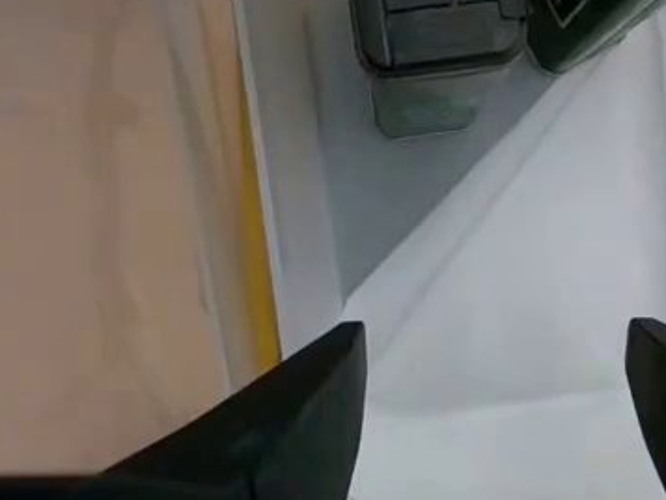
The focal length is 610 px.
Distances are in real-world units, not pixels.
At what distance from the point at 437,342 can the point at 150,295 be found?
0.306ft

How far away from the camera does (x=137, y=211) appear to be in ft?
0.669

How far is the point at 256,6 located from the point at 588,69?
0.106m

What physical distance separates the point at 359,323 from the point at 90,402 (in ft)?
0.451

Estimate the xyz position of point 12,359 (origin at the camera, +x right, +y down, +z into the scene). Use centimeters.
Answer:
(-10.0, 3.5, 21.1)

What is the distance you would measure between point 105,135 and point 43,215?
3.2 cm

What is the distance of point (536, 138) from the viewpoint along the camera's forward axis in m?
0.186

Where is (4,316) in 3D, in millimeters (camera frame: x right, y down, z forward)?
(-101, 21, 210)

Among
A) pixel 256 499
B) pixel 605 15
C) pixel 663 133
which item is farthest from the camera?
pixel 663 133

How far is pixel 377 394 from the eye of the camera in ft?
0.643

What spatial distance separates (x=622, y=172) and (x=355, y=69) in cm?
9.1

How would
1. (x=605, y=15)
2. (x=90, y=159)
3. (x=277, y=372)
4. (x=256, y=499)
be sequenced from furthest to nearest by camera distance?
(x=90, y=159) → (x=605, y=15) → (x=277, y=372) → (x=256, y=499)

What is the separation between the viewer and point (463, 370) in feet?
0.633

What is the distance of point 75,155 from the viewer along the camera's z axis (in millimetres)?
203

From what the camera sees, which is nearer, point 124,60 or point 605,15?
point 605,15

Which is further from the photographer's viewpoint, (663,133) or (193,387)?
(193,387)

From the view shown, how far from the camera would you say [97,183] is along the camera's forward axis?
204 millimetres

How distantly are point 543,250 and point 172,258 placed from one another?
11.9 cm

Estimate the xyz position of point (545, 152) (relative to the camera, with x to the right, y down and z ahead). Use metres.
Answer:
(0.068, -0.031, 0.186)

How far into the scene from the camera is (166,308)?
0.207m

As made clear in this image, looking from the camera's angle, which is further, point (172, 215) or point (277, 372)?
point (172, 215)

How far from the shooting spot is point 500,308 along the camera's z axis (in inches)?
7.50

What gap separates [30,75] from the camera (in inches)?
7.93
